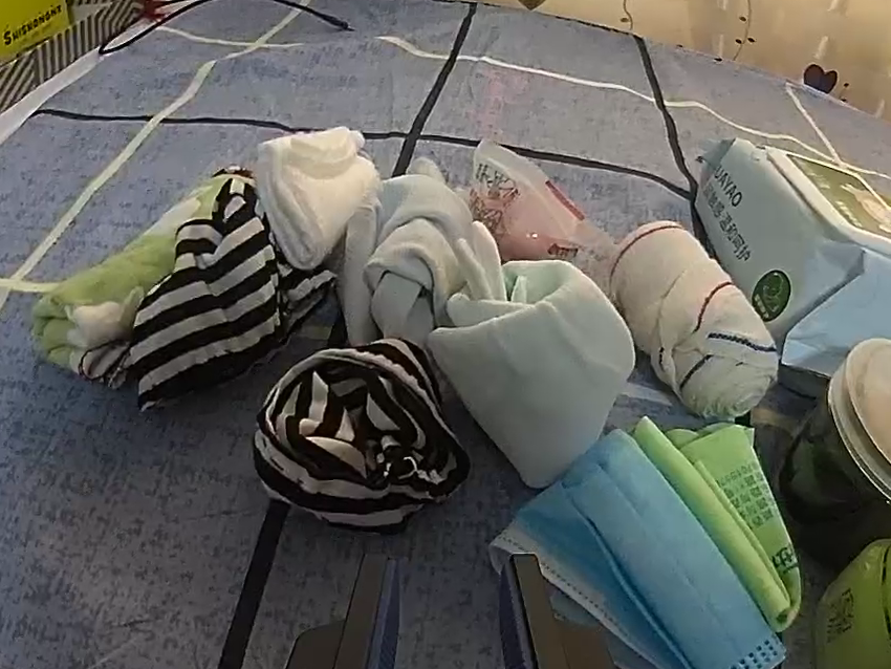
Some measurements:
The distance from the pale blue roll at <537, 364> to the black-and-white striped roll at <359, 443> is 57mm.
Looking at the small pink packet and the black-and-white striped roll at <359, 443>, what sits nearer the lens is the black-and-white striped roll.
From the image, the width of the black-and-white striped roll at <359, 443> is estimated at 59mm.
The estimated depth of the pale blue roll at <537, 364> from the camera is 180mm.
